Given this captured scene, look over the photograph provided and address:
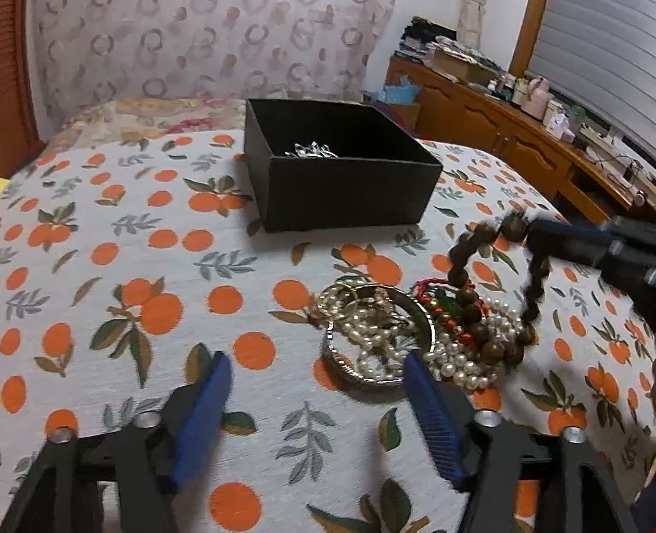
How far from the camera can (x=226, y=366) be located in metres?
0.113

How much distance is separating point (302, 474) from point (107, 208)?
228mm

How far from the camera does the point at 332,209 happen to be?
0.217 meters

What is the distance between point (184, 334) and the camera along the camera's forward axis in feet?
0.488

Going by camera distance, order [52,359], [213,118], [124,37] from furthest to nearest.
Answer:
[124,37]
[213,118]
[52,359]

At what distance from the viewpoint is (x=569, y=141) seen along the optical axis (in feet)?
3.716

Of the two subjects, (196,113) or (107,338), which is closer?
(107,338)

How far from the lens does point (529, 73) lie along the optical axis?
145.3cm

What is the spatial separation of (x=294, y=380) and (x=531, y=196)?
0.418 meters

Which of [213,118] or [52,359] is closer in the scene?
[52,359]

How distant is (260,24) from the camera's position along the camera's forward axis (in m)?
1.530

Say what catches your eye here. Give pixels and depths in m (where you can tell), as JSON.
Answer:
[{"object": "metal bangle", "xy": [345, 367]}, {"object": "cluttered wooden dresser", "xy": [500, 118], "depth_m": 1.310}, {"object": "brown wooden bead bracelet", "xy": [480, 284]}, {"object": "bed", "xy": [74, 284], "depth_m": 0.151}, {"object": "black box", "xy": [345, 180], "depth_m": 0.201}]

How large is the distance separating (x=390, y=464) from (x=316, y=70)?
2.241 metres

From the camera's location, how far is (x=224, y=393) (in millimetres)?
106

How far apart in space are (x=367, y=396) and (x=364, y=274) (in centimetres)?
8.3

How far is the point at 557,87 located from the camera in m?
1.301

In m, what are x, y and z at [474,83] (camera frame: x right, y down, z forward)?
(0.843, -1.046, 1.477)

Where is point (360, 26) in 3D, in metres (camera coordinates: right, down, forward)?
(0.230, -1.600, 1.696)
